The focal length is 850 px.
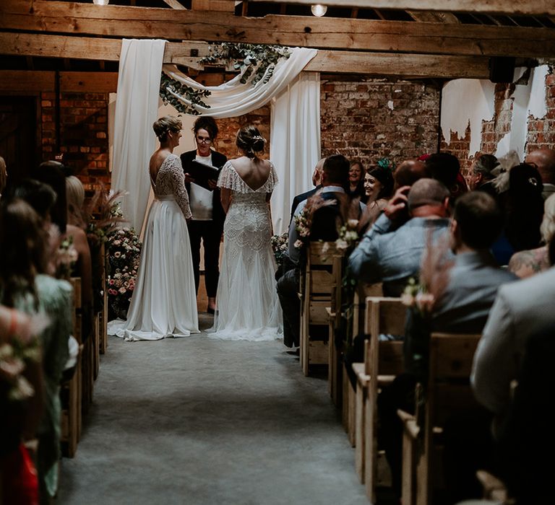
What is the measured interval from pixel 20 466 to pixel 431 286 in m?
1.40

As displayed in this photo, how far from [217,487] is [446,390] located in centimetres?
137

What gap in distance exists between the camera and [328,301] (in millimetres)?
5707

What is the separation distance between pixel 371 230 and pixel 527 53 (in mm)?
4145

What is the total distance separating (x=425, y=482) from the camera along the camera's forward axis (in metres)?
3.01

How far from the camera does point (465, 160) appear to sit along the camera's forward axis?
956 centimetres

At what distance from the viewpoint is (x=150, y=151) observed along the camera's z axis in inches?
293

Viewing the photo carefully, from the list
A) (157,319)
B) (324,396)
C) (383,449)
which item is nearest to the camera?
(383,449)

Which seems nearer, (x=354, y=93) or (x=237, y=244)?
(x=237, y=244)

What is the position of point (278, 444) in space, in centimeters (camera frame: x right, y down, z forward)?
(1, 99, 441)

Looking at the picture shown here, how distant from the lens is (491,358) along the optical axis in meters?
2.35

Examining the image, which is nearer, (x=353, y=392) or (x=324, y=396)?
(x=353, y=392)

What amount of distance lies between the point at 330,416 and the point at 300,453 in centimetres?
69

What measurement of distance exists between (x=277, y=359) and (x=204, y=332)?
1.10m

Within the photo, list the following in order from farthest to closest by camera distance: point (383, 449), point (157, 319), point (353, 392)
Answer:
1. point (157, 319)
2. point (353, 392)
3. point (383, 449)

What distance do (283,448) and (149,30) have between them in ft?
14.3

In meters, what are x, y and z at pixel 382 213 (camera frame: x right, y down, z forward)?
(0.52, -0.19, 4.22)

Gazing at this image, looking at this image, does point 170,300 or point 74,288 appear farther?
point 170,300

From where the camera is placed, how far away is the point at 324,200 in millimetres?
5500

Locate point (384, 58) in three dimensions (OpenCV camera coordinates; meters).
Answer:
(1.01, -1.83, 7.99)

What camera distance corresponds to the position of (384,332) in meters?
3.58

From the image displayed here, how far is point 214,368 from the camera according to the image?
598 cm

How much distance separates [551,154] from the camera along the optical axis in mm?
5801
